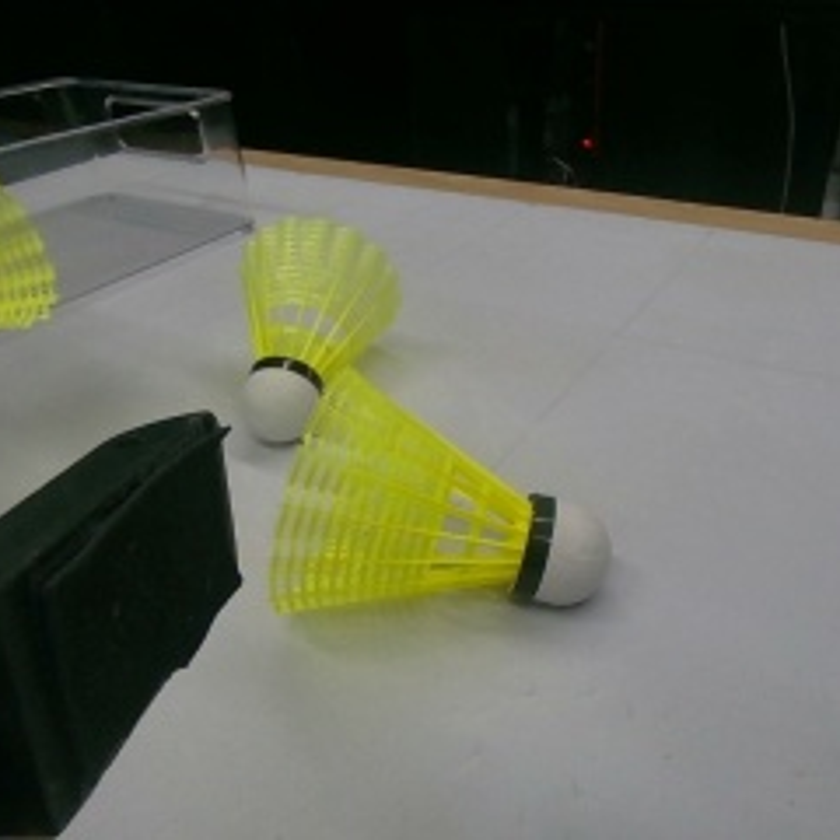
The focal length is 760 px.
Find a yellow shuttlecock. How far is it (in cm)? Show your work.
Pixel: (320, 274)
Opposite edges: (250, 330), (383, 330)
Apparent size = 383 - 250 = 133 px
True size ~ 4.9 cm
Depth = focal length * true size / apparent size = 760 * 4.9 / 133 = 28.0 cm
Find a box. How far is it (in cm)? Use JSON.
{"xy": [113, 152], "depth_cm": 37.2}
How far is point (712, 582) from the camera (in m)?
0.21
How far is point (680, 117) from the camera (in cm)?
171.4
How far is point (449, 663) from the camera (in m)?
0.19
